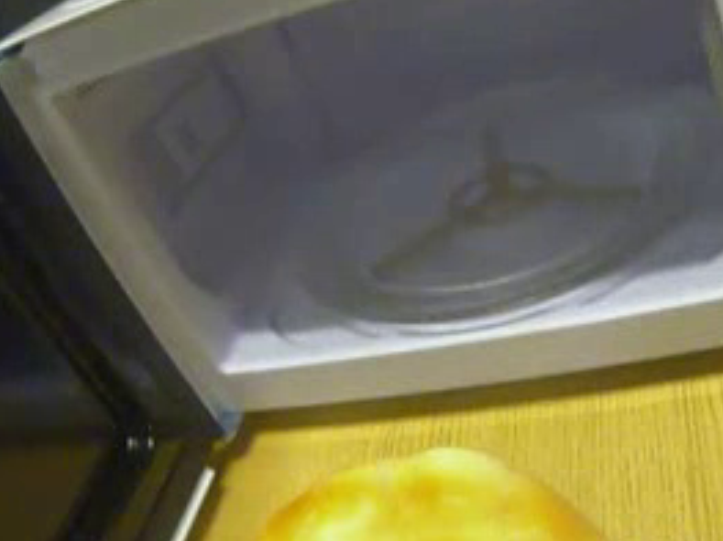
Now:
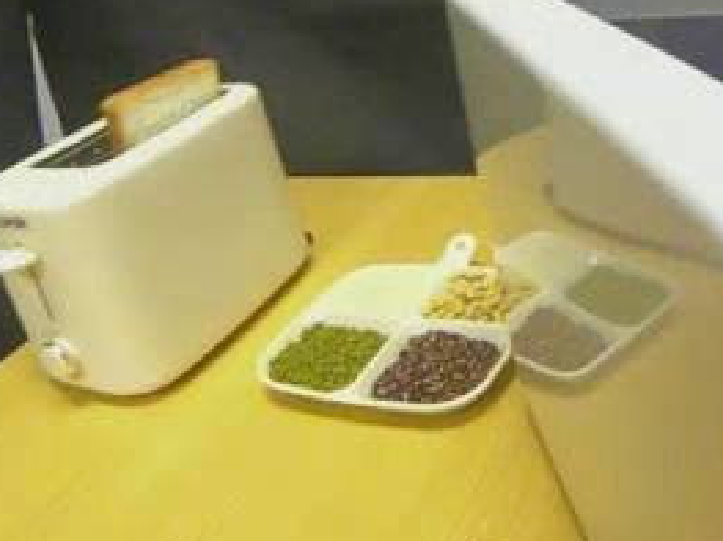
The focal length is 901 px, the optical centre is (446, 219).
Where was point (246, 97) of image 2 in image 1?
out of view
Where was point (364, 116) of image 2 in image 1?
hidden
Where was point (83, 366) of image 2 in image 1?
out of view
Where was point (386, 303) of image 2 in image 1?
hidden
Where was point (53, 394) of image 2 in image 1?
out of view
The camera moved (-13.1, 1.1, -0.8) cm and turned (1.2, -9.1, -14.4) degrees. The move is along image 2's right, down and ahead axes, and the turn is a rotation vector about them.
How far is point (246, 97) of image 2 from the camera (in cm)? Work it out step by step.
In image 1: out of view, so can't triangulate
Estimated depth ≈ 60.0 cm
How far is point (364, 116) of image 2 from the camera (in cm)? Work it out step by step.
In image 1: hidden, so can't triangulate
Estimated depth ≈ 83.5 cm
